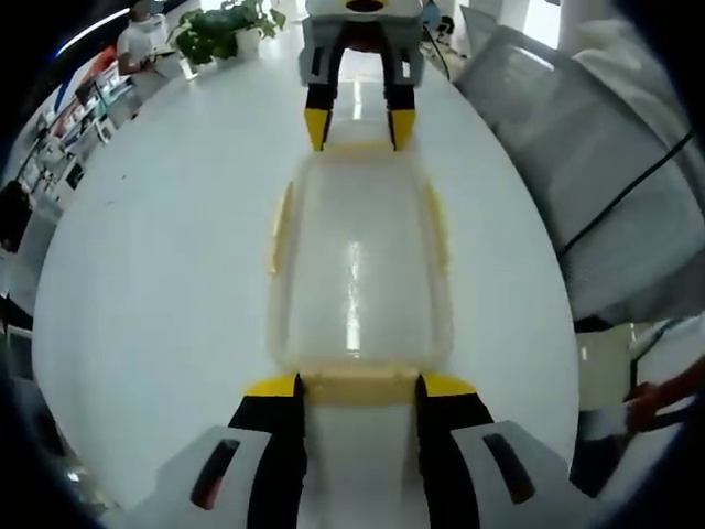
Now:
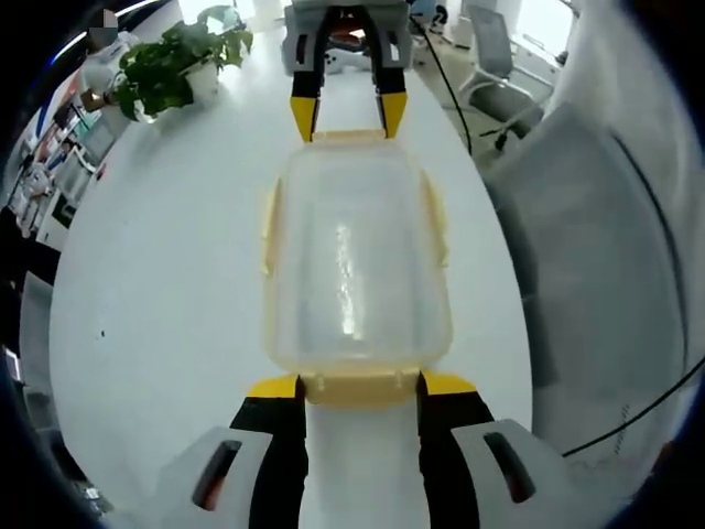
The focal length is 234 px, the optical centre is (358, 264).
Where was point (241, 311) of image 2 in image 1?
[274, 114]
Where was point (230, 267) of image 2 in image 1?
[270, 103]
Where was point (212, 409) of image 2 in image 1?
[220, 169]
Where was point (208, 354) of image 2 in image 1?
[236, 138]
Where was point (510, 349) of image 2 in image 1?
[484, 141]
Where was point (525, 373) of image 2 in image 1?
[505, 159]
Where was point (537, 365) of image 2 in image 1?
[519, 172]
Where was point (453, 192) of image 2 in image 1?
[428, 82]
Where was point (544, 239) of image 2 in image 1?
[498, 100]
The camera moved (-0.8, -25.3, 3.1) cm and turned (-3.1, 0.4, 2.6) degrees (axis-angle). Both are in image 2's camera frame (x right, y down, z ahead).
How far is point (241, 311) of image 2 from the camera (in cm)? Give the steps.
In image 1: (274, 114)
Lens distortion: too large to triangulate
Estimated depth ≈ 20.7 cm
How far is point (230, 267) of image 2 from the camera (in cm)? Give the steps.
In image 1: (270, 103)
Lens distortion: too large to triangulate
Estimated depth ≈ 22.5 cm
